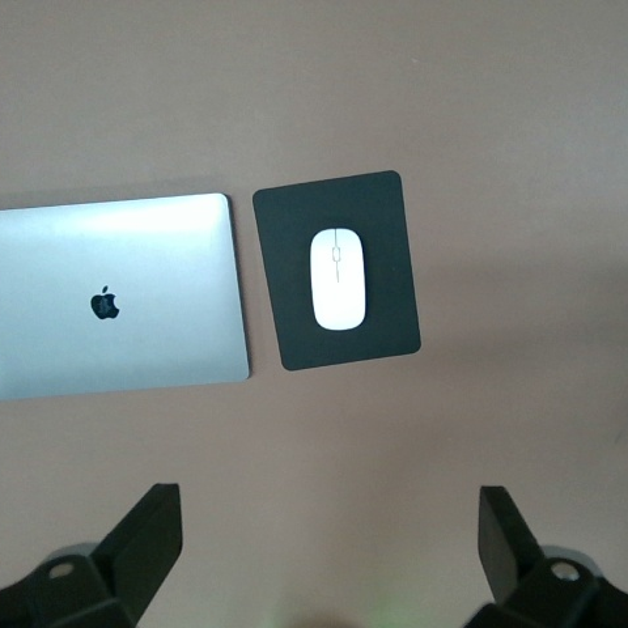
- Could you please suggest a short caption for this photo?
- Laptop beside mouse on dark pad
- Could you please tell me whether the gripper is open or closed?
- It is open.
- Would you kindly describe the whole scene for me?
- A closed silver laptop with a dark apple logo lies on a plain beige-brown surface, partly cut off by the left edge of the photo. To its right, a white computer mouse rests on a dark rectangular mouse pad. Two black gripper fingers reach in from the bottom corners.
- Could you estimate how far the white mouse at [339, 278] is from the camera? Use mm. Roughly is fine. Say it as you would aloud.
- five hundred fifty-eight millimetres
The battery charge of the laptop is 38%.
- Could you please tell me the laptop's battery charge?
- The laptop's battery charge is 38%.
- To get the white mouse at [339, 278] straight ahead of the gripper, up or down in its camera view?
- up
